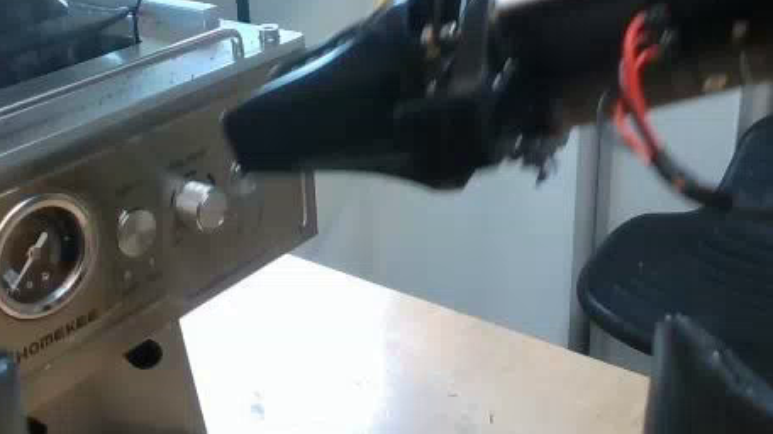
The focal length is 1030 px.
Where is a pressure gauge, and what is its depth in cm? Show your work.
Position in the image: (44, 241)
Endpoints: (10, 315), (69, 196)
Apparent size = √((69 − 10)² + (315 − 196)²) = 133 px
True size ≈ 4.5 cm
Depth = focal length × true size / apparent size = 1030 × 4.5 / 133 = 34.8 cm
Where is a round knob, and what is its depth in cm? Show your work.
Position in the image: (199, 202)
Endpoints: (182, 186), (221, 225)
Apparent size = √((221 − 182)² + (225 − 186)²) = 55 px
True size ≈ 2.2 cm
Depth = focal length × true size / apparent size = 1030 × 2.2 / 55 = 41.2 cm
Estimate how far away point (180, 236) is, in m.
0.414
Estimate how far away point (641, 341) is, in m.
1.131
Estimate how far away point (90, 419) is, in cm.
54.4
